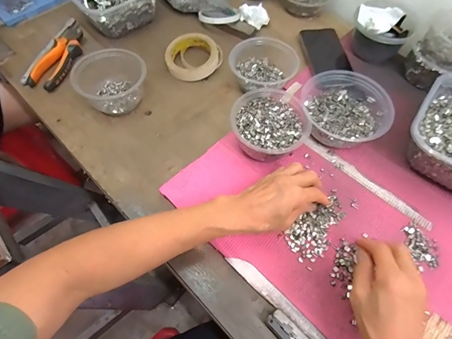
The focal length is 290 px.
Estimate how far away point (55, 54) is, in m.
0.55
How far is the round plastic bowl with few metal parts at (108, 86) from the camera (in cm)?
50.5
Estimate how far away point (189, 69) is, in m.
0.54
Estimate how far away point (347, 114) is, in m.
0.45
